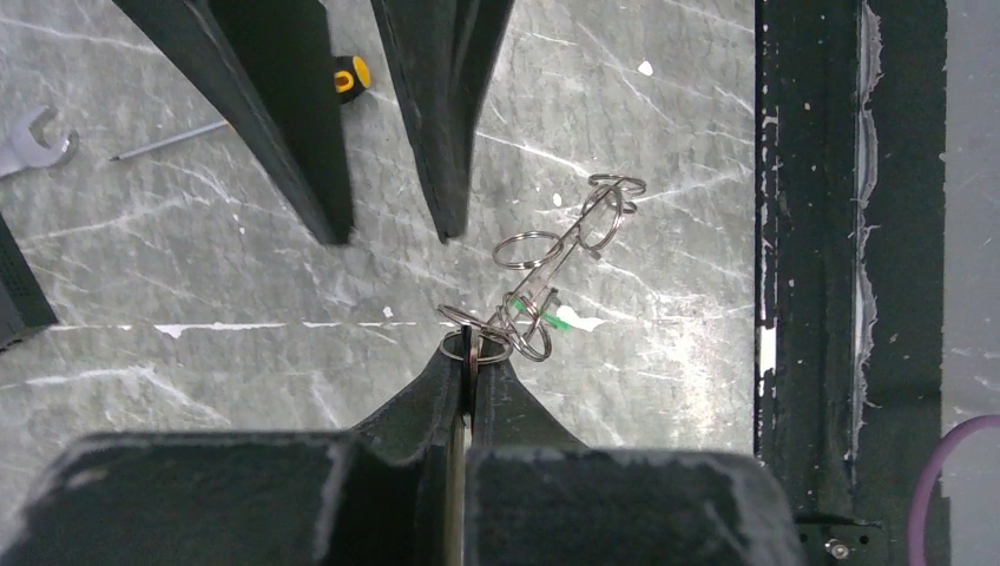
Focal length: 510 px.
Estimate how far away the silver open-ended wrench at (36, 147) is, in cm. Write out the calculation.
Physical size ≈ 4.1 cm
Endpoints: (28, 111), (41, 168)
Size in pixels = √((41 − 28)² + (168 − 111)²) = 58 px
Depth = focal length × physical size / size in pixels = 510 × 4.1 / 58 = 36.1 cm
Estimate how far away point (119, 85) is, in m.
0.368
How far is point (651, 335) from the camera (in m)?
0.353
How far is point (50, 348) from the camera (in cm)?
38.1
